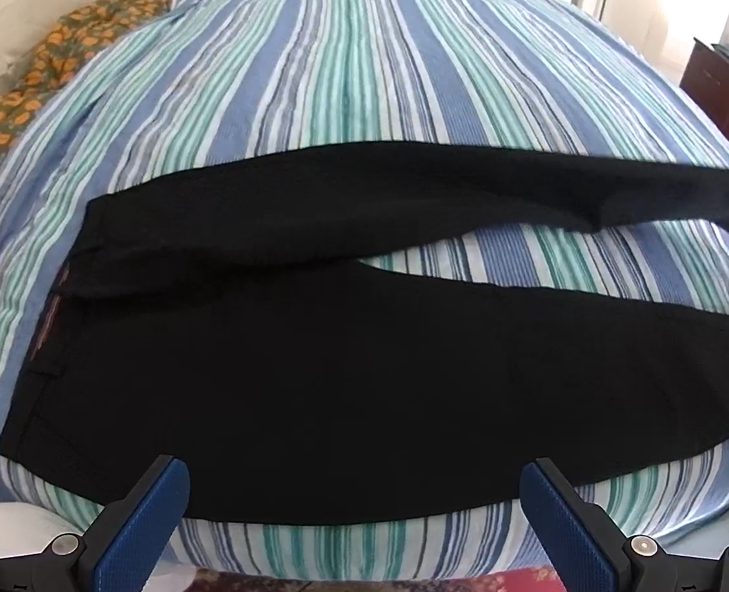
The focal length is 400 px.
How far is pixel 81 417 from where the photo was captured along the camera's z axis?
0.856ft

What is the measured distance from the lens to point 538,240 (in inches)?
14.85

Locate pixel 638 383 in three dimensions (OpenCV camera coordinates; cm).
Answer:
(22.4, 6.4, 26.4)

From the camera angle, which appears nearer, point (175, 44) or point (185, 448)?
point (185, 448)

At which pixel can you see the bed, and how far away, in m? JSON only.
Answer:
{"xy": [390, 67], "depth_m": 0.597}

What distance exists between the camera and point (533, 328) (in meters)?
0.301

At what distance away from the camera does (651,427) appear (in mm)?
240

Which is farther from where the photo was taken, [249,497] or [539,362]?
[539,362]

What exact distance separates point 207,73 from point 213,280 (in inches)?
20.53

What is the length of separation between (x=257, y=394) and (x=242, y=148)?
34.2 centimetres

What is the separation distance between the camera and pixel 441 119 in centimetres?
50.3

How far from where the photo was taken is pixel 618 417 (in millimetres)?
248

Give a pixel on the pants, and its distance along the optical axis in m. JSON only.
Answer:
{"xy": [358, 371], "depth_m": 0.283}

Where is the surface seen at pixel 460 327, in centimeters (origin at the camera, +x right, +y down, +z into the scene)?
(7.4, 2.4, 30.4)

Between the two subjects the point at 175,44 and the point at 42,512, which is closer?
the point at 42,512

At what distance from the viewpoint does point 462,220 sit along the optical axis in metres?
0.378

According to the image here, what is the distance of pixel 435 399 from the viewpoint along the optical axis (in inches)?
10.57

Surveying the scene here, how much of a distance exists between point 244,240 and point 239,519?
23.9cm

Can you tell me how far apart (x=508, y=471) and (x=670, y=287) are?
293 mm
